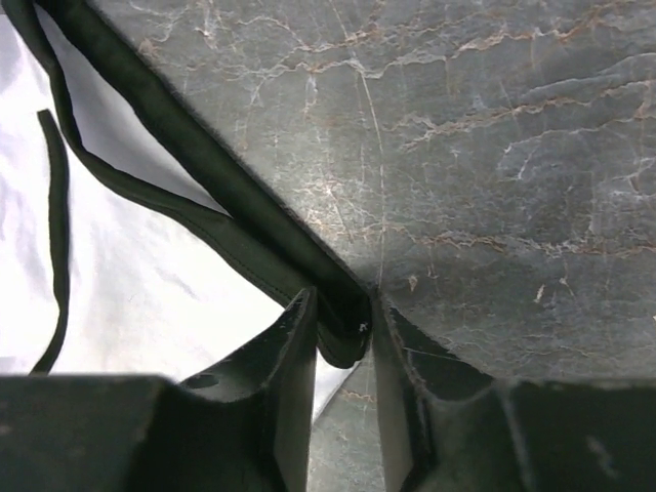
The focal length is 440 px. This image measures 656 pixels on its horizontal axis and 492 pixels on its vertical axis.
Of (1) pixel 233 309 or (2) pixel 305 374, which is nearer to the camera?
(2) pixel 305 374

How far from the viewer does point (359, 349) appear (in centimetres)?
15.7

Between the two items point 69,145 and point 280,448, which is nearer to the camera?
point 280,448

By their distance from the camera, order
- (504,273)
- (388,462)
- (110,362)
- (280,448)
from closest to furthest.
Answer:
(280,448) → (388,462) → (504,273) → (110,362)

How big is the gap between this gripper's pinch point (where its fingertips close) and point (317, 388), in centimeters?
4.2

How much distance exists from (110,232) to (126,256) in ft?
0.044

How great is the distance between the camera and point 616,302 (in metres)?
0.125

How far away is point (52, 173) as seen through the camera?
0.197m

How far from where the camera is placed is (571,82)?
12.0cm

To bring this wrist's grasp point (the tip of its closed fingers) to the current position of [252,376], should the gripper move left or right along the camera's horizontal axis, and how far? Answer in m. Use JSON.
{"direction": "left", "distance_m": 0.019}

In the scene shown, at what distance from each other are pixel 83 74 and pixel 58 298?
0.100 meters

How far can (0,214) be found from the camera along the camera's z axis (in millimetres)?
218

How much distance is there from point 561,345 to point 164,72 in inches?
6.66

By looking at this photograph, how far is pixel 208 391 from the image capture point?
69 millimetres

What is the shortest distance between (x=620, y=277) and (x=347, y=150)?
0.091 meters

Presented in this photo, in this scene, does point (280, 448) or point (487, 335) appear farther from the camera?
point (487, 335)

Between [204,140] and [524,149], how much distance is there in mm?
110

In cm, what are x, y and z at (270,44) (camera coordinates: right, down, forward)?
(-2.0, -6.9, 15.2)

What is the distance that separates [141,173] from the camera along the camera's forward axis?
0.595 ft

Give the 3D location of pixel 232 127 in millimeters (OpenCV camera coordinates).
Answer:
(-35, -43, 163)

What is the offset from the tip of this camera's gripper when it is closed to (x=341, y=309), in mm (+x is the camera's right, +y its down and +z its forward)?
(-1, 5, 7)

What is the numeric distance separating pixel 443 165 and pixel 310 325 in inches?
2.52

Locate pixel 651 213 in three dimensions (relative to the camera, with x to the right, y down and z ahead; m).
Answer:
(0.090, -0.009, 0.118)

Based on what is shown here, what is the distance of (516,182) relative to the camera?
130mm

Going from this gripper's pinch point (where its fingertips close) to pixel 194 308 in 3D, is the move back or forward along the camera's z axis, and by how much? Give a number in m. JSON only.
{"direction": "forward", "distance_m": 0.032}

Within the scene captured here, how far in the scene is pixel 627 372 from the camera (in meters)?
0.127

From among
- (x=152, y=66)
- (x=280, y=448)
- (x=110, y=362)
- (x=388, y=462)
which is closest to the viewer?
(x=280, y=448)
